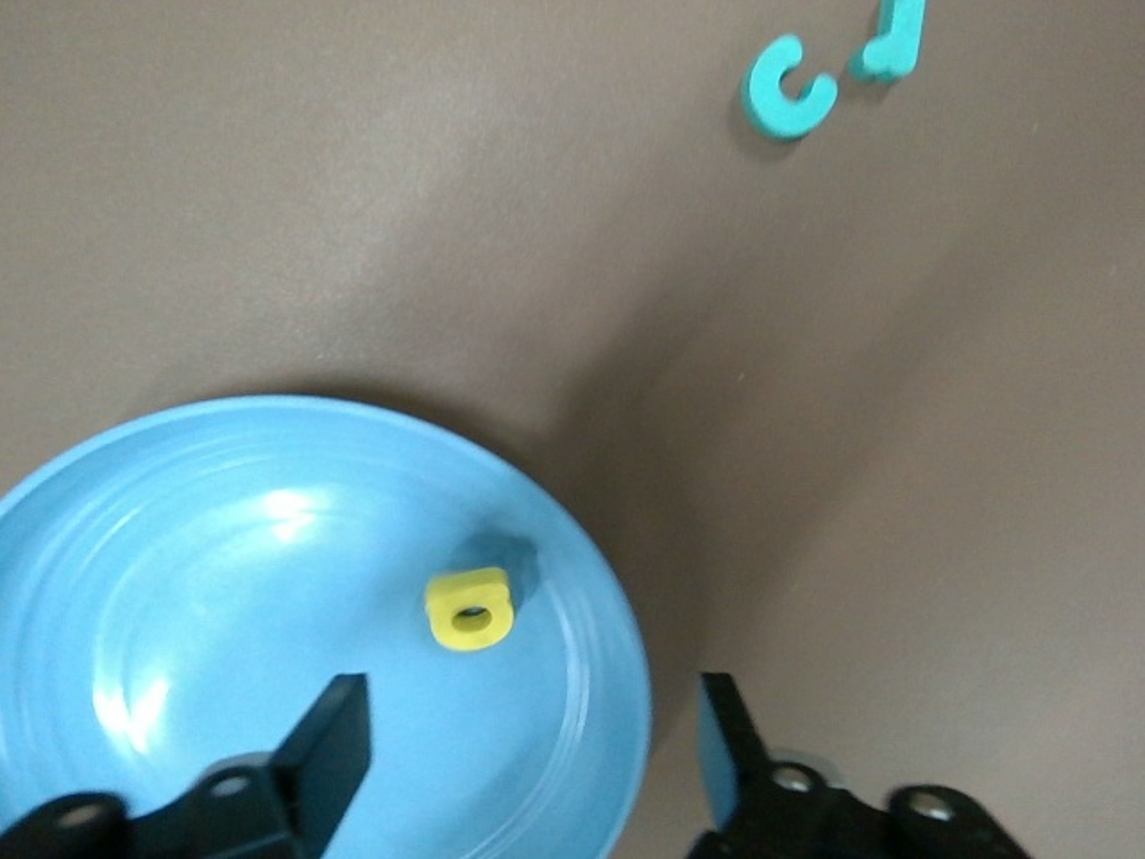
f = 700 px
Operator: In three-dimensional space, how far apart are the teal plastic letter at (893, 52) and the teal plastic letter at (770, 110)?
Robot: 0.038 m
